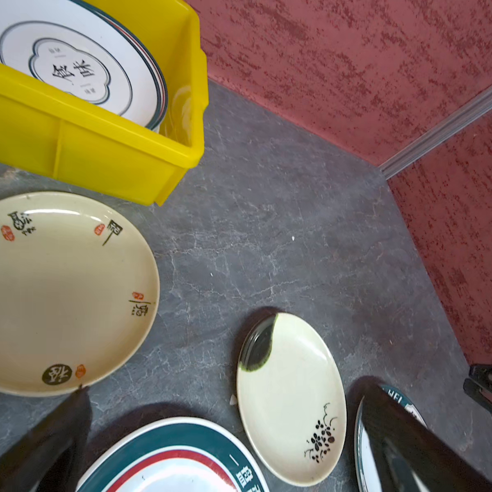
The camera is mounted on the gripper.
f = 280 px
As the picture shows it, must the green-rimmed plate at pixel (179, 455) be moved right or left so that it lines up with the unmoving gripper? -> right
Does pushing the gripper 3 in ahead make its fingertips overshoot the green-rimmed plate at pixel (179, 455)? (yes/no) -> Yes.
